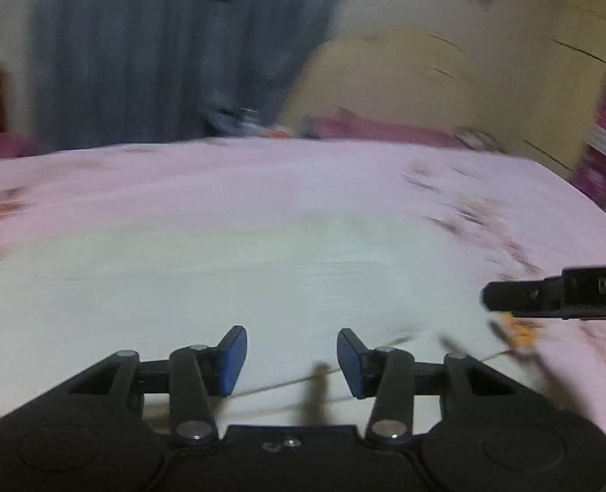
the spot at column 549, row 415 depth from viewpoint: 5.3 cm
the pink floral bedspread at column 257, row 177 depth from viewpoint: 37.5 cm
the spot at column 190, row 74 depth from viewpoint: 121.9 cm
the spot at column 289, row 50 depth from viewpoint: 132.2 cm
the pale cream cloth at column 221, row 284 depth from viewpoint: 23.1 cm
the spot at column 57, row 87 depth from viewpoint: 98.3 cm
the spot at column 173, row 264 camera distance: 23.6 cm
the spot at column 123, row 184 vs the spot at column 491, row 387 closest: The spot at column 491, row 387
